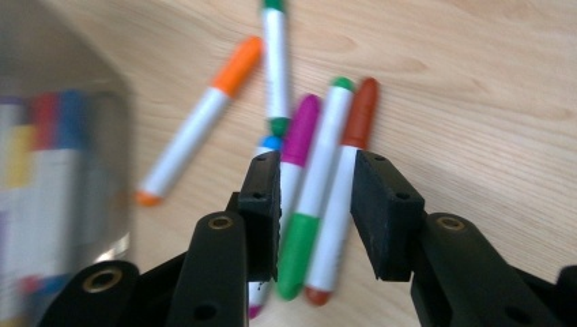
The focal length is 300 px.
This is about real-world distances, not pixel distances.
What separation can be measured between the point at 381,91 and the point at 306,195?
0.085 m

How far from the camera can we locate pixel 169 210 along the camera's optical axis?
19.6cm

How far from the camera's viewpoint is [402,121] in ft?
0.605

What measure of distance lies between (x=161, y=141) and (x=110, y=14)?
0.130m

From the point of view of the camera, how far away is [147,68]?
0.745 feet

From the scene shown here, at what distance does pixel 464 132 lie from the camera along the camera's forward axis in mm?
177

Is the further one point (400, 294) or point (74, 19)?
point (74, 19)

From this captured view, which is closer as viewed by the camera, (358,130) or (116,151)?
(358,130)

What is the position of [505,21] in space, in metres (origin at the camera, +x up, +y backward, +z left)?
(0.092, -0.189, -0.140)

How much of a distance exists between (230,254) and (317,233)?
0.362 feet

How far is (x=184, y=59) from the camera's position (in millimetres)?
223

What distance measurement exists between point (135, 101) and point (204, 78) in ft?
0.185

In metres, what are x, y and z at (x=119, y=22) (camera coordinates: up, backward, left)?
(0.117, -0.243, 0.140)

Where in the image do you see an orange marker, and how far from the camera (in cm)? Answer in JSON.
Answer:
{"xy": [198, 123], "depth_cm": 19.4}

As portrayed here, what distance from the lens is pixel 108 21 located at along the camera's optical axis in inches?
9.69

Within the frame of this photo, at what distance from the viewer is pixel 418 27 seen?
0.198m

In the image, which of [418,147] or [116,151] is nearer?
[418,147]

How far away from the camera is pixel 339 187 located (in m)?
0.168
